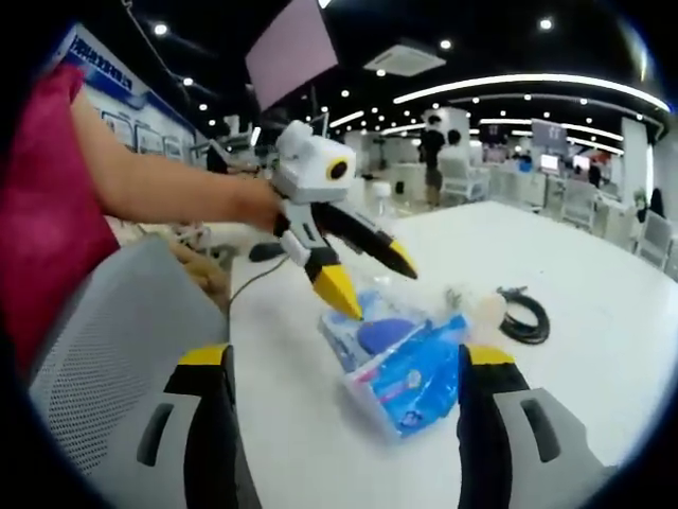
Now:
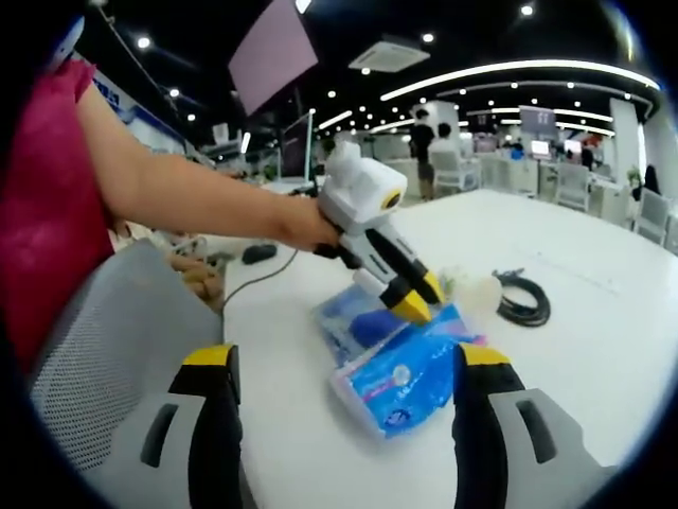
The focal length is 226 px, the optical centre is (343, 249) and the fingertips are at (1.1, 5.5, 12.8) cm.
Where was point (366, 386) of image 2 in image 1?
[382, 389]
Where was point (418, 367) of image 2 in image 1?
[429, 372]
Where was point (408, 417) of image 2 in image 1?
[420, 418]
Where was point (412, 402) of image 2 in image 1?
[424, 404]
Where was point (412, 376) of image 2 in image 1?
[424, 381]
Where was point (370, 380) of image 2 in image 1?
[386, 383]
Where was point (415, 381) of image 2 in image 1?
[426, 385]
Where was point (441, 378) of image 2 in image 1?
[449, 383]
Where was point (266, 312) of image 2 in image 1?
[273, 312]
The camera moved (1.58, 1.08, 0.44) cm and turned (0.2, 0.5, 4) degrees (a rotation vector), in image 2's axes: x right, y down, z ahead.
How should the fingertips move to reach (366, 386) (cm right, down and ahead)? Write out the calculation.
Same point in image 1: (382, 389)
Lens distortion: too large to triangulate
Depth ≈ 15.6 cm
Right of the camera ≈ 1.8 cm
Down from the camera ≈ 11.0 cm
Offset = (right, down, depth) − fingertips = (1.8, 11.0, 15.6) − (1.1, 5.5, 12.8) = (0.7, 5.5, 2.8) cm
Between the fingers? no
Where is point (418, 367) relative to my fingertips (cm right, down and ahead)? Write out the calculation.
Same point in image 1: (429, 372)
Lens distortion: too large to triangulate
Depth ≈ 16.5 cm
Right of the camera ≈ 6.4 cm
Down from the camera ≈ 10.0 cm
Offset = (right, down, depth) − fingertips = (6.4, 10.0, 16.5) − (1.1, 5.5, 12.8) = (5.3, 4.5, 3.7) cm
Between the fingers? no
